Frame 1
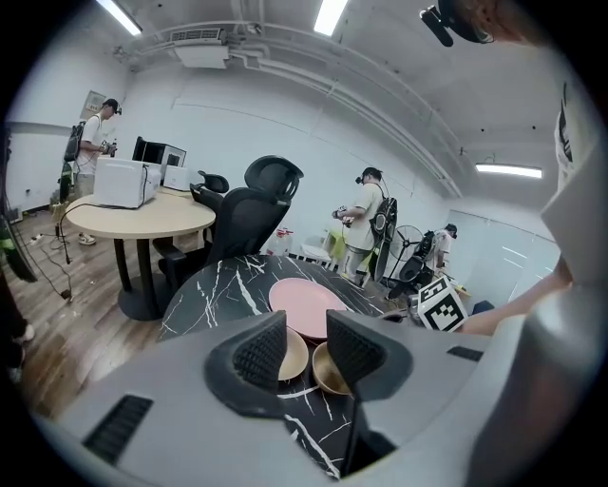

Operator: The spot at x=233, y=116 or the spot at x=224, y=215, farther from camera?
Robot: The spot at x=233, y=116.
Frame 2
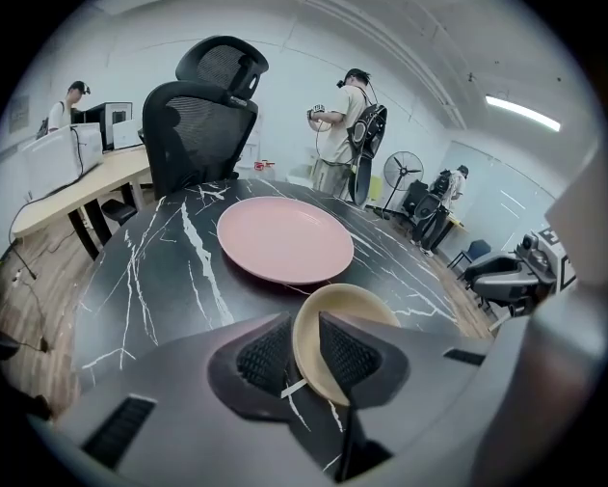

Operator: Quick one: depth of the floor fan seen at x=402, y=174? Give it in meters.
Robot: About 2.40 meters.
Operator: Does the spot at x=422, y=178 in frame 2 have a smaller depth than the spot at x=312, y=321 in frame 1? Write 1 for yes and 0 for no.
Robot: 0
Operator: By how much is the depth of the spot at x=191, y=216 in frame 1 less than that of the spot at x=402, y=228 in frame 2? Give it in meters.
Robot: 2.03 meters.
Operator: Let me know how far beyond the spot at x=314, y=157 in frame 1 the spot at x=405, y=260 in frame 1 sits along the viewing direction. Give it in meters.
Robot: About 0.76 meters.
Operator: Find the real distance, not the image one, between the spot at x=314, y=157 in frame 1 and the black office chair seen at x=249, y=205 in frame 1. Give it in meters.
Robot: About 2.07 meters.
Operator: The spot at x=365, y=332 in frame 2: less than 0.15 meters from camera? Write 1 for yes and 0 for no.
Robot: 1
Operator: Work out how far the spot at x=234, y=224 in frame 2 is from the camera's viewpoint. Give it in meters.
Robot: About 0.25 meters.
